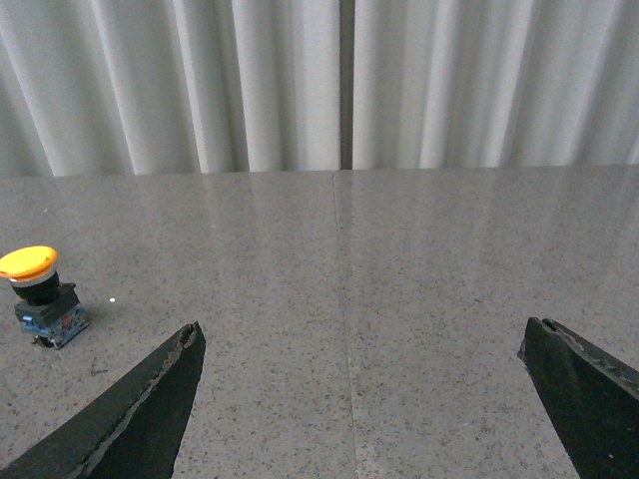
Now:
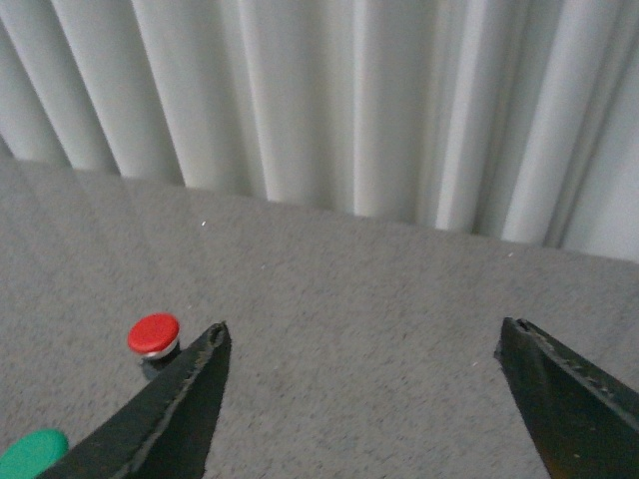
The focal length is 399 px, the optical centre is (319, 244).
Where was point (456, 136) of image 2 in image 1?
[193, 92]
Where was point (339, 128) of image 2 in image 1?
[107, 102]
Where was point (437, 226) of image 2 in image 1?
[201, 170]
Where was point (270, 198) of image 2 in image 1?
[54, 173]
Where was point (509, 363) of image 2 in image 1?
on the gripper
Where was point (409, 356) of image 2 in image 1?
[166, 231]
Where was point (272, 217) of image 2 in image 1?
[55, 182]
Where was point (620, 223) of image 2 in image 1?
[315, 143]
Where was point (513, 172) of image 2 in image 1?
[242, 118]
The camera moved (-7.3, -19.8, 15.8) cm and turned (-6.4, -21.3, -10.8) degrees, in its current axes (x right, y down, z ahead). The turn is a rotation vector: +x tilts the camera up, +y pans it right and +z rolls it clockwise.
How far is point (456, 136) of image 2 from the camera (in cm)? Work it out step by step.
Match in image 1: (193, 92)
Lens distortion: small
With the camera's turn undone = (193, 92) rotated by (6.4, 21.3, 10.8) degrees = (377, 37)
Parallax in y = 37 - 136 = -99 px
Pixels from centre = 37 - 244 = -207 px
Depth = (focal length * move down - pixels from centre * move ahead) / parallax = (399 * (-19.8) - (-207) * 15.8) / (-99) = (-7900.2 - (-3270.6)) / (-99) = -4629.6 / (-99) = 46.8 cm
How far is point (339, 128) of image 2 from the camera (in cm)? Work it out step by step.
Match in image 1: (107, 102)
Lens distortion: small
With the camera's turn undone = (107, 102) rotated by (6.4, 21.3, 10.8) degrees = (297, 45)
Parallax in y = 45 - 128 = -83 px
Pixels from centre = 45 - 244 = -199 px
Depth = (focal length * move down - pixels from centre * move ahead) / parallax = (399 * (-19.8) - (-199) * 15.8) / (-83) = (-7900.2 - (-3144.2)) / (-83) = -4756 / (-83) = 57.3 cm
